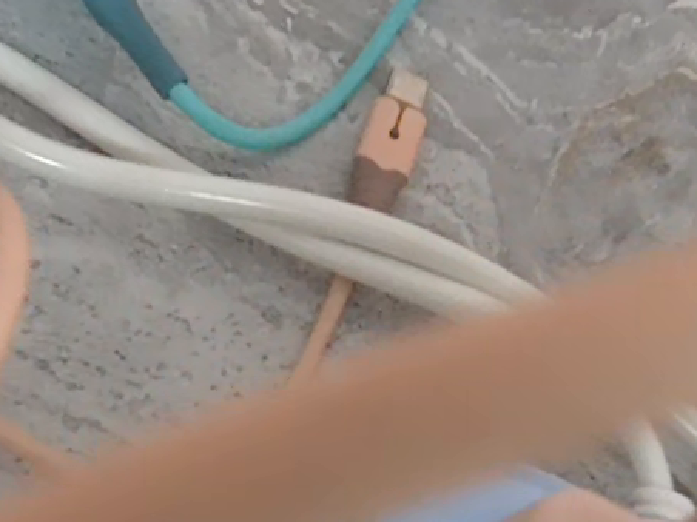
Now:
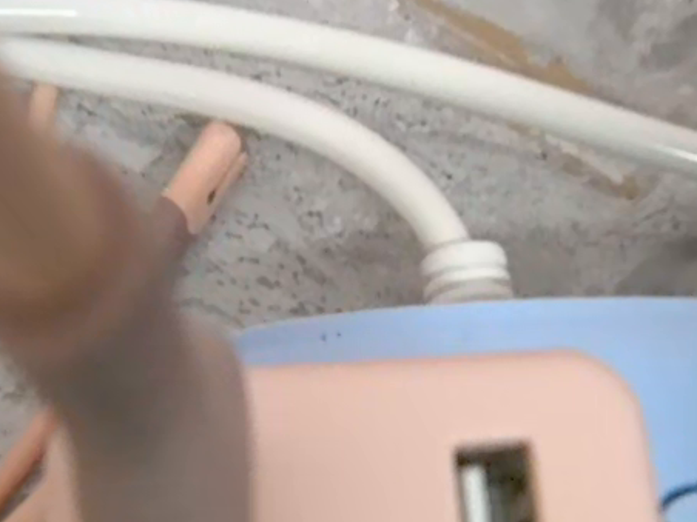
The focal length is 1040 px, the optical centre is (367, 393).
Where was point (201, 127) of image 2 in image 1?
hidden
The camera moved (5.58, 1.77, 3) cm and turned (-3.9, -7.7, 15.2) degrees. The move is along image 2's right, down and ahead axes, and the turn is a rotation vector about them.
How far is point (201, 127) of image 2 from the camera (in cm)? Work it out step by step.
In image 1: hidden, so can't triangulate
Depth ≈ 15.7 cm
